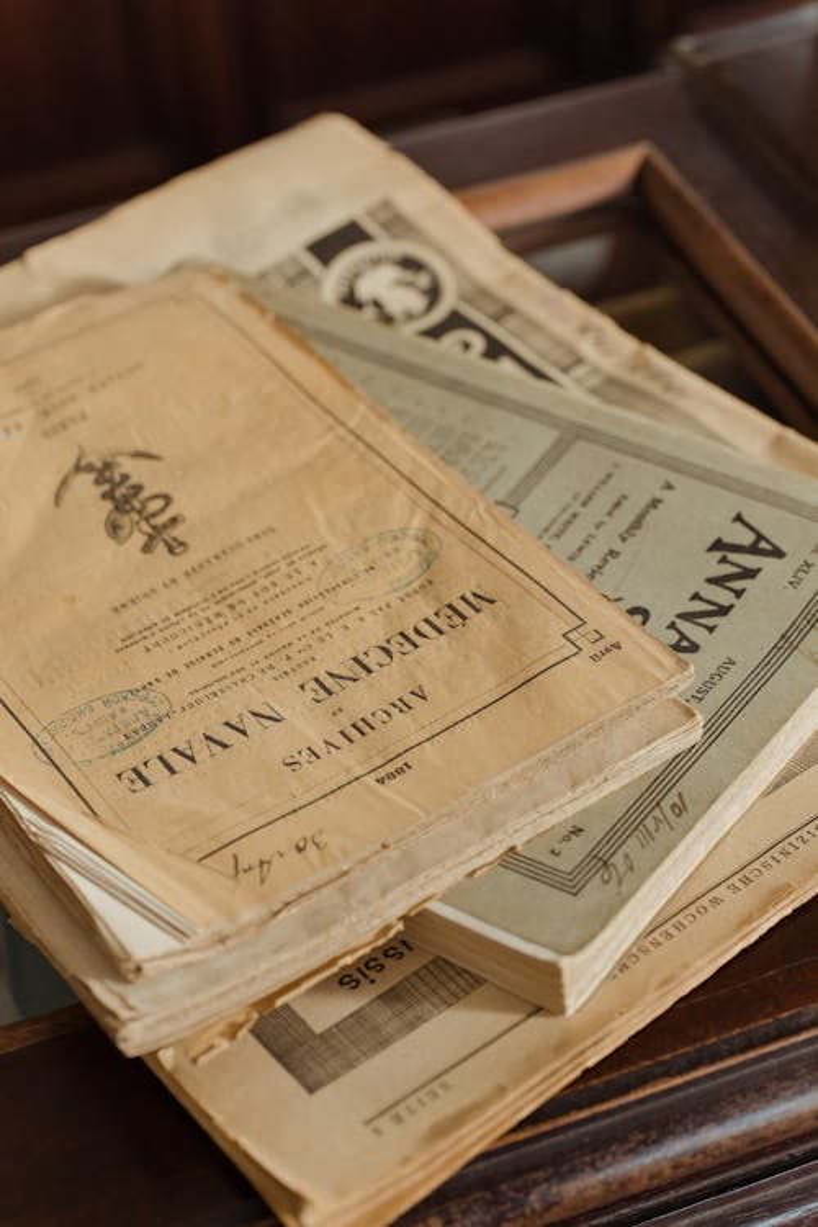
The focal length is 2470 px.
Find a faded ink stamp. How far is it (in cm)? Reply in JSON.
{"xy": [105, 725], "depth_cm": 60.2}
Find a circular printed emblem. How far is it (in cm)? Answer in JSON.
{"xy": [391, 283], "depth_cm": 79.2}
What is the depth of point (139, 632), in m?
0.626
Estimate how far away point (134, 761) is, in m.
0.592
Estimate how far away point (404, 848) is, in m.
0.564
